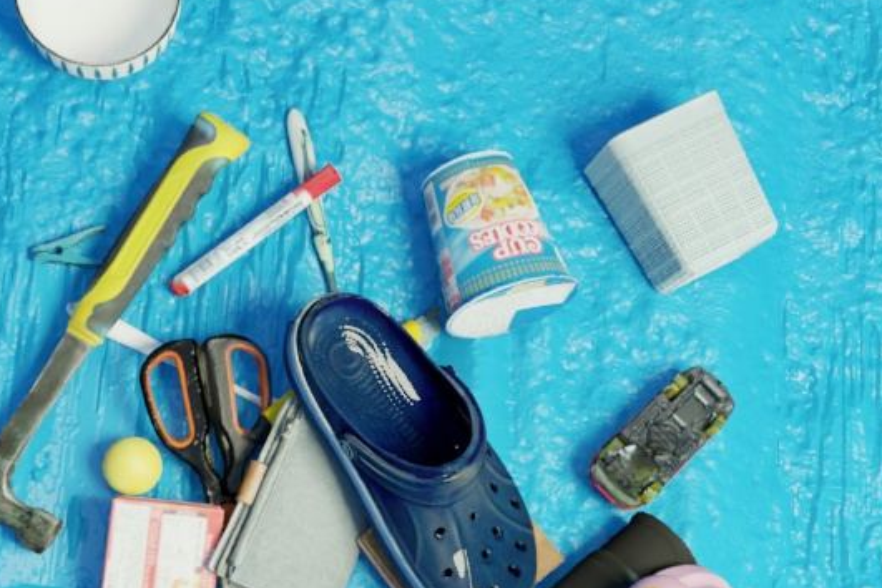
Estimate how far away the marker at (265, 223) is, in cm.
109.2
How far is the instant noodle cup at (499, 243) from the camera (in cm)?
108.0
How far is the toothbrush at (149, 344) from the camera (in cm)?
107.7
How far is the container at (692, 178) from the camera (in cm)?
109.9
